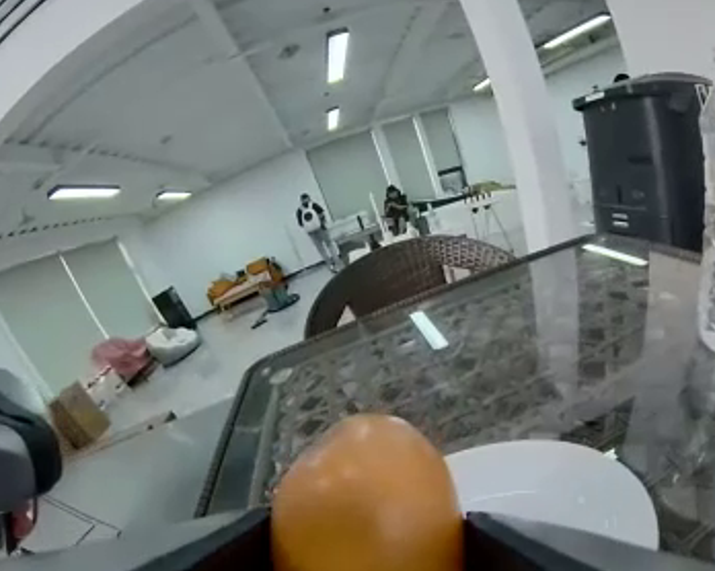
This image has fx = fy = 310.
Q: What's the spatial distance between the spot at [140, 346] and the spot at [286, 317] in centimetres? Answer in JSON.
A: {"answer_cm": 250}
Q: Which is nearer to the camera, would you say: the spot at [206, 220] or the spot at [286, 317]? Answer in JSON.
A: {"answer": "spot at [286, 317]"}
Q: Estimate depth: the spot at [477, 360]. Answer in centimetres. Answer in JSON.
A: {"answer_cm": 27}
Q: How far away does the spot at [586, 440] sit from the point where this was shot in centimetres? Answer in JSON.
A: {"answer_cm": 15}
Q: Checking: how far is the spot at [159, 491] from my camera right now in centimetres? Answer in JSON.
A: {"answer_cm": 137}
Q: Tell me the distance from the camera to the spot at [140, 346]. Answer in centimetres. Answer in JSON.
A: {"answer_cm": 433}
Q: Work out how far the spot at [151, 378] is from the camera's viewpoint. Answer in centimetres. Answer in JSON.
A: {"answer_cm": 396}
